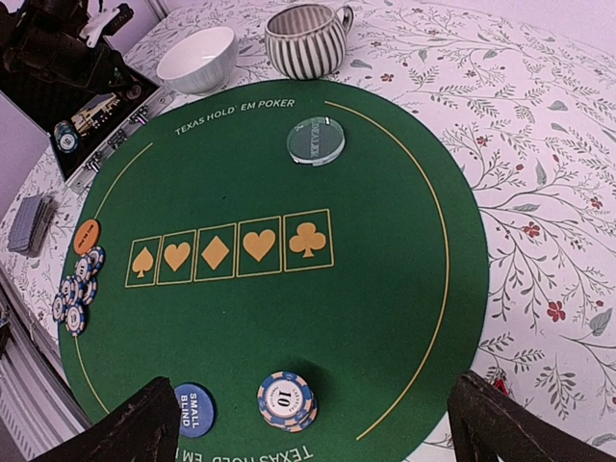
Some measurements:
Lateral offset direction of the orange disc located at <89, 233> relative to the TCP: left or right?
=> left
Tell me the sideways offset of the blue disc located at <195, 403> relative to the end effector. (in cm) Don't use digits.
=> ten centimetres to the left
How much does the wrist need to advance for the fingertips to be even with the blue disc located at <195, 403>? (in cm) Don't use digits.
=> nine centimetres
